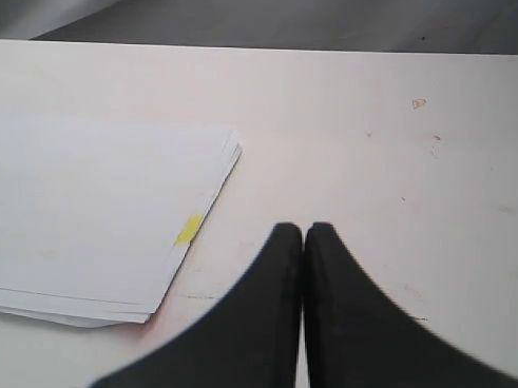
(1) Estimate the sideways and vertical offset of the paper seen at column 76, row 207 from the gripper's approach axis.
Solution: The in-plane displacement from the gripper axis to the paper seen at column 76, row 207 amounts to 17.0 centimeters to the left and 11.6 centimeters down.
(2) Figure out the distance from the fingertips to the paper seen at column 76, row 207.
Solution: From the fingertips, the distance to the paper seen at column 76, row 207 comes to 33.6 centimeters.
